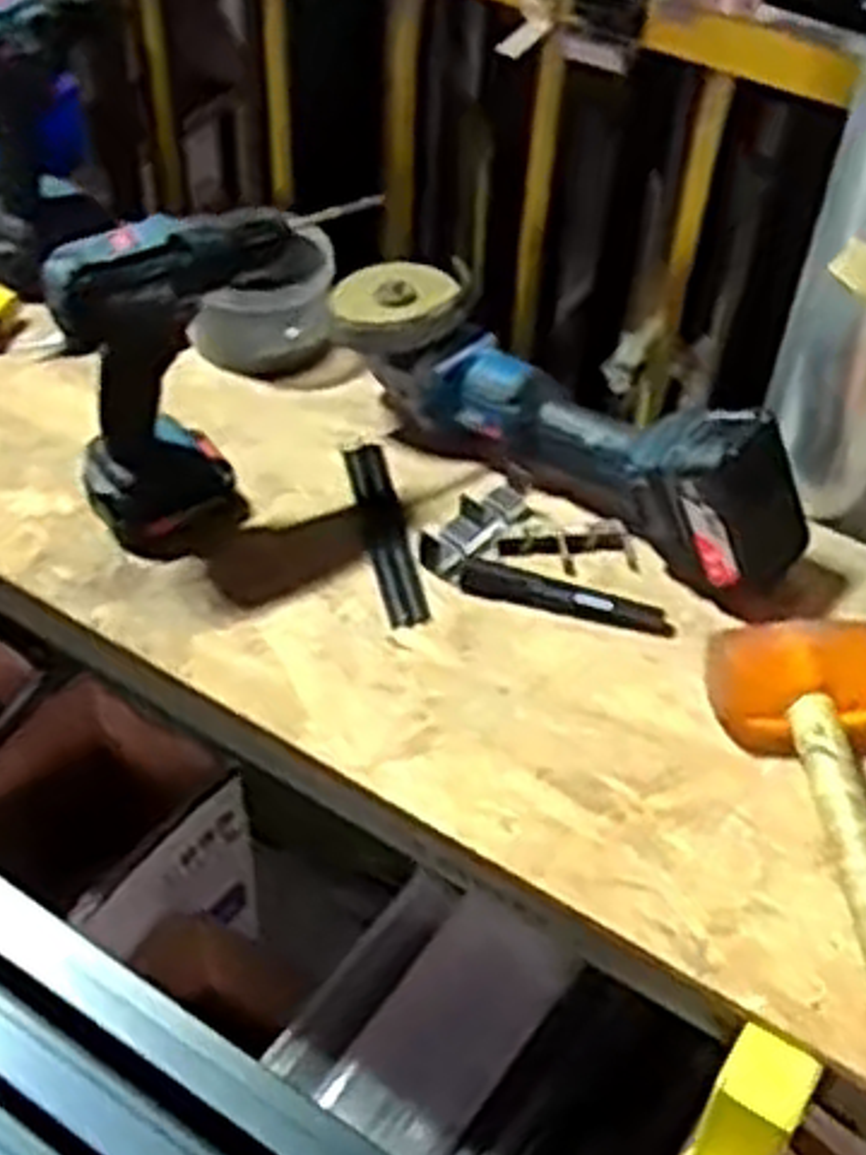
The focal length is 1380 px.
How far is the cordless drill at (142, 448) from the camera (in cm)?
91.8
